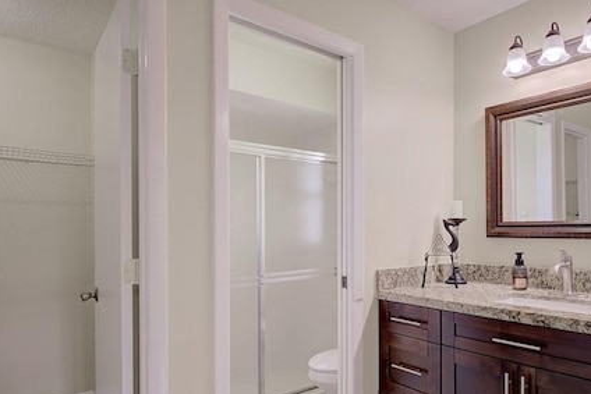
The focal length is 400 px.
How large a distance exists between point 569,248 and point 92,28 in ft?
10.0

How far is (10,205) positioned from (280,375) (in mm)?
2139

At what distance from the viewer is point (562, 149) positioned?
2002mm

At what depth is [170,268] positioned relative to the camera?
156cm

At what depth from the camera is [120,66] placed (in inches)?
67.0

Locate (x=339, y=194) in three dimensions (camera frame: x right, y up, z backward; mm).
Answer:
(234, 11, -2070)

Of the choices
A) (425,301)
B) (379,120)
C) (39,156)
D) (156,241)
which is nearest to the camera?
(156,241)

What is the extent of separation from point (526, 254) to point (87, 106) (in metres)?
3.08

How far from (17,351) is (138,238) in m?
1.91

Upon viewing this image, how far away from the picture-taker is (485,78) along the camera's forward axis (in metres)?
2.36

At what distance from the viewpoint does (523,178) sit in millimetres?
2149

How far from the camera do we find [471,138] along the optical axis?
94.7 inches

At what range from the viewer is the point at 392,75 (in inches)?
88.3

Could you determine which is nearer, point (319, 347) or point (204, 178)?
point (204, 178)

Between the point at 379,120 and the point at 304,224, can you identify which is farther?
the point at 304,224

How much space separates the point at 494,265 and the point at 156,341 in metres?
1.83

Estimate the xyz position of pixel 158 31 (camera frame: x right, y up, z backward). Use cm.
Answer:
(-48, 59, -160)

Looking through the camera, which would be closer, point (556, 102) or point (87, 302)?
point (556, 102)

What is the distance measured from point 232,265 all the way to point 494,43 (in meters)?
2.24

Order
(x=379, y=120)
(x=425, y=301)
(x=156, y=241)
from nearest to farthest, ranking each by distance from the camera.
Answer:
1. (x=156, y=241)
2. (x=425, y=301)
3. (x=379, y=120)

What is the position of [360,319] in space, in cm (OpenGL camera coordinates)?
(34, -63, -201)

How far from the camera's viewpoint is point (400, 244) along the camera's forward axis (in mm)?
2192

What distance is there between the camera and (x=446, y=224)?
227 cm
